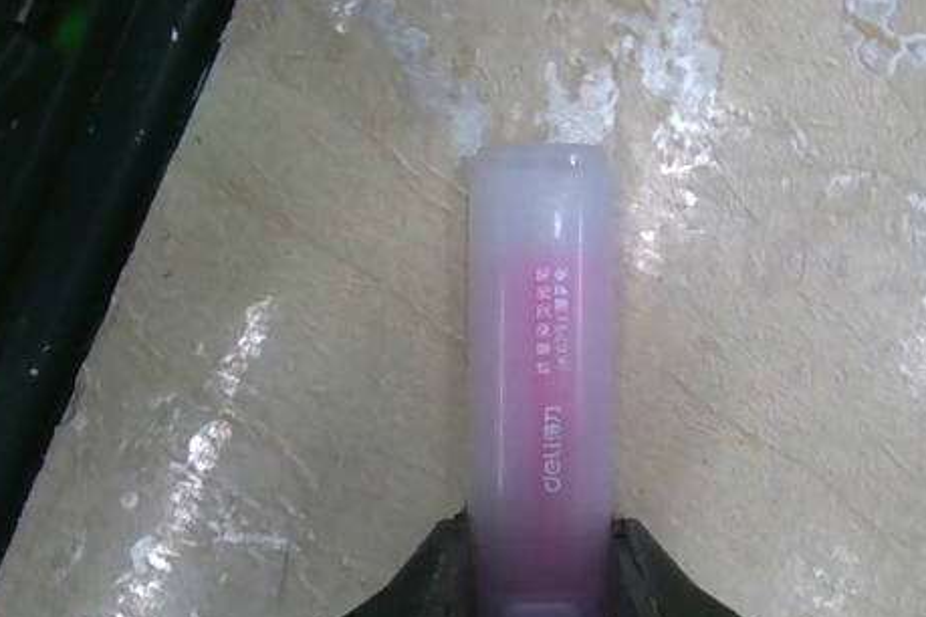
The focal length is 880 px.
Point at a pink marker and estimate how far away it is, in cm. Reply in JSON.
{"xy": [541, 198], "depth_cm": 13.1}
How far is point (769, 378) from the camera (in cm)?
15.0
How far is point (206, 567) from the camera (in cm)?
15.1
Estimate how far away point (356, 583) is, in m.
0.151
